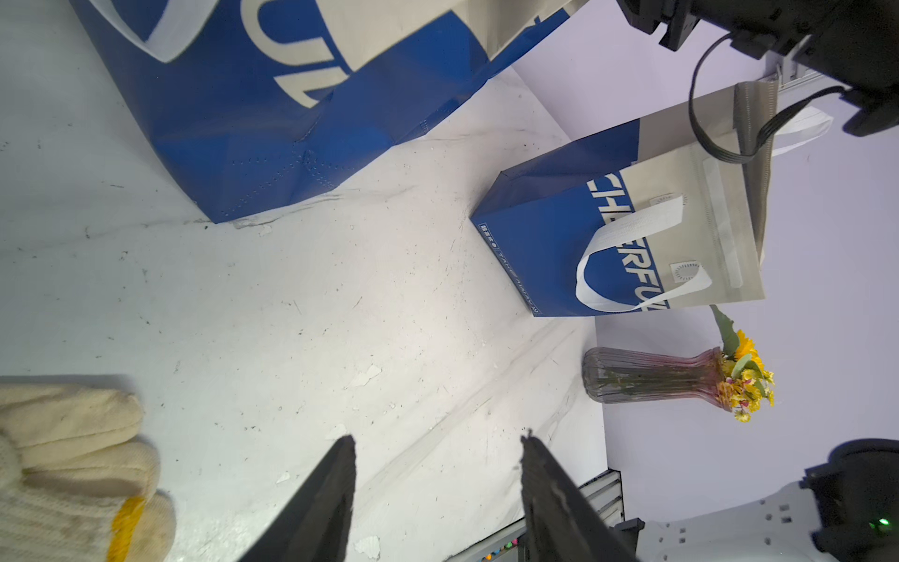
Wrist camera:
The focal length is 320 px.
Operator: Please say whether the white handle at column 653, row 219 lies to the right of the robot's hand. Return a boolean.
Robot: True
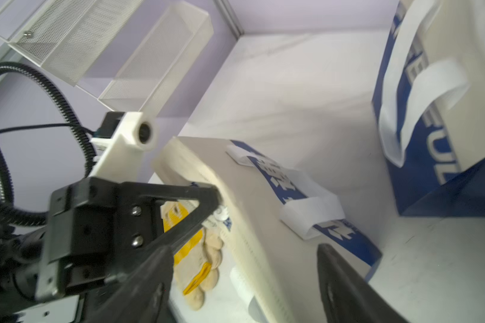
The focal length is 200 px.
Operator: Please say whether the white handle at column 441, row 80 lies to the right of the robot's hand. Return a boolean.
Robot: True
